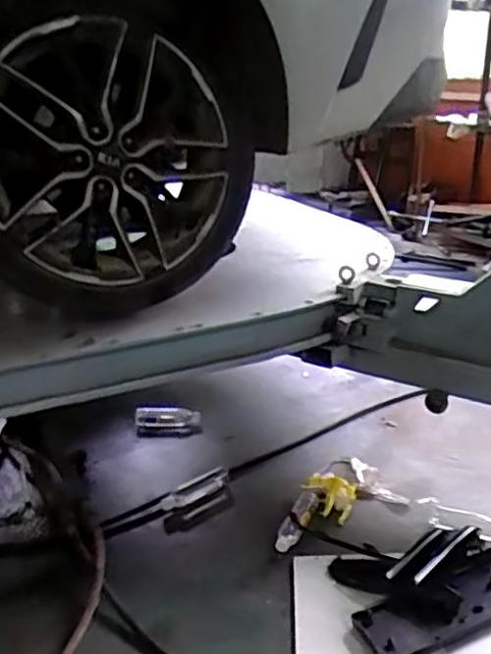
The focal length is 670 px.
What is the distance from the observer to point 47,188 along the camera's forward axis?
1.515 metres

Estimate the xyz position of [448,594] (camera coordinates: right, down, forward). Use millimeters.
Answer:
(428, 566, 1325)

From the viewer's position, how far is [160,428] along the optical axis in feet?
7.310

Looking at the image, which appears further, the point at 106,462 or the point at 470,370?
the point at 106,462

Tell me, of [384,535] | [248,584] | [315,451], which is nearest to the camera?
[248,584]

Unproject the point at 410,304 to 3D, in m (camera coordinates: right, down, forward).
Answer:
(0.421, -0.057, 1.684)

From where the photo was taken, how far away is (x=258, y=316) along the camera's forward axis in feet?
5.274

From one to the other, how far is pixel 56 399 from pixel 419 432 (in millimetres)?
1124

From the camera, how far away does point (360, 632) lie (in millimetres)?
1260

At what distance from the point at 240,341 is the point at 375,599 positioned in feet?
2.203

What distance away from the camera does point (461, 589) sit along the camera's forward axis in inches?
53.13

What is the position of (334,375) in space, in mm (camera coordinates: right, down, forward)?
(337, 183, 2504)

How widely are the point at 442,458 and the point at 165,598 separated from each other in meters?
0.918

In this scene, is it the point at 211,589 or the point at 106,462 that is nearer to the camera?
the point at 211,589

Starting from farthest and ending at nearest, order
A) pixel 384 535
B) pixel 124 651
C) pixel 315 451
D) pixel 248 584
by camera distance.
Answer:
pixel 315 451
pixel 384 535
pixel 248 584
pixel 124 651

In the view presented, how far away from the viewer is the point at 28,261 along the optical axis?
1.492 m

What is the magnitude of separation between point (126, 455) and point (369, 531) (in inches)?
33.33

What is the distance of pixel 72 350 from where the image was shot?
5.159 ft

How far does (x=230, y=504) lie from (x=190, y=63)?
1.060m

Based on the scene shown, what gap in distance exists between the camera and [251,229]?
239.9cm

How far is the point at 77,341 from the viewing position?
1567mm

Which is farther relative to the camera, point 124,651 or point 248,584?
point 248,584

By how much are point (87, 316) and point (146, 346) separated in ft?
0.528
